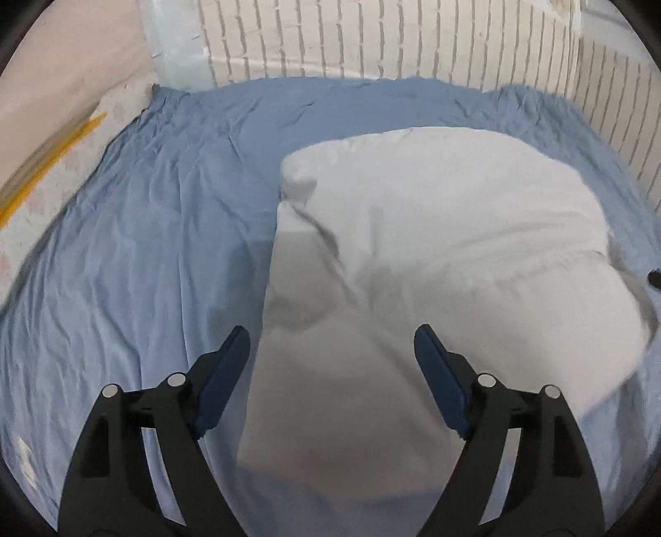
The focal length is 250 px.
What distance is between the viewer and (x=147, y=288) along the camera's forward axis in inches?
11.91

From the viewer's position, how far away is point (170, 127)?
0.656m

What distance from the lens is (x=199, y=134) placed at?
0.585 metres

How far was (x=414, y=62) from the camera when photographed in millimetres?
812

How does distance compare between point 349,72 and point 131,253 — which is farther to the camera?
point 349,72

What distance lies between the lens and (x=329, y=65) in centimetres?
82.8

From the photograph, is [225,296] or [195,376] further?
[225,296]

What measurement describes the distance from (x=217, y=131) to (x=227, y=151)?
0.177 m

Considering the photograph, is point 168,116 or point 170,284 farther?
point 168,116

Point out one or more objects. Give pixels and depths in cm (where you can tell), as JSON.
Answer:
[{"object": "yellow strip", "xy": [49, 165]}, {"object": "blue sheet", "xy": [144, 247], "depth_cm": 34.9}, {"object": "white brick wall", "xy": [372, 37]}, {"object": "white garment", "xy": [434, 256]}]

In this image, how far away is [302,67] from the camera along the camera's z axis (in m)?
0.825

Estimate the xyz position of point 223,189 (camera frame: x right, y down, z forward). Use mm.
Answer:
(-186, -140, 394)

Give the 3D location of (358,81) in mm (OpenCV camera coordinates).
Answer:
(97, -709, 769)

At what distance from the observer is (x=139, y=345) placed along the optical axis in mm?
254

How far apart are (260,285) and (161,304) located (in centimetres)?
15.2

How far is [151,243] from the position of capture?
1.159ft

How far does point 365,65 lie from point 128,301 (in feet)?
3.812

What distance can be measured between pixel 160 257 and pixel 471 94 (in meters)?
1.138
